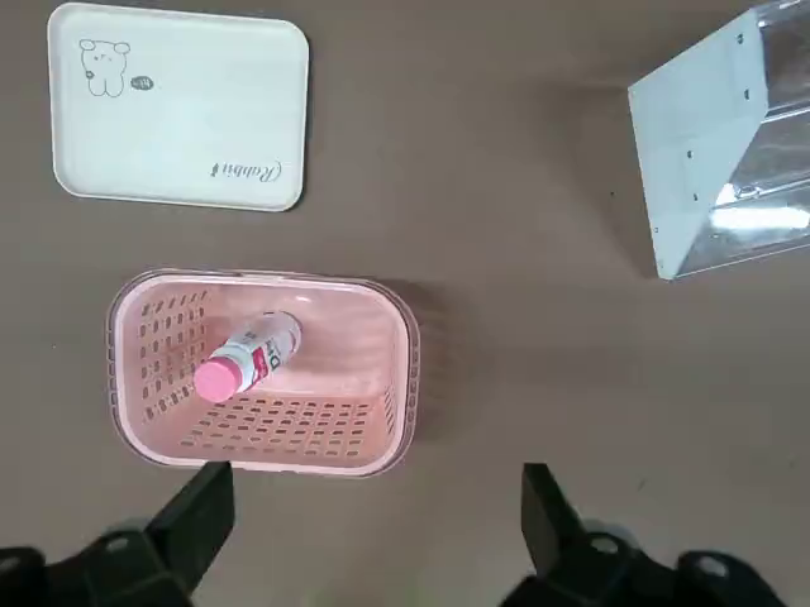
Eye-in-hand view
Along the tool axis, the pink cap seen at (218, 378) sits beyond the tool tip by 27.4 centimeters.
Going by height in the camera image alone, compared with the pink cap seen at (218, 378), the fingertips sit lower.
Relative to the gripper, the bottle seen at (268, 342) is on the left.
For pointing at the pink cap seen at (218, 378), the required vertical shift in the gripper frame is down.
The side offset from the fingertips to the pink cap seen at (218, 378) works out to 16.5 centimeters left.
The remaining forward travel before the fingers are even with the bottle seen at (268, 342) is 36.1 centimeters.
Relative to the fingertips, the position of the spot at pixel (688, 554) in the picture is lower.
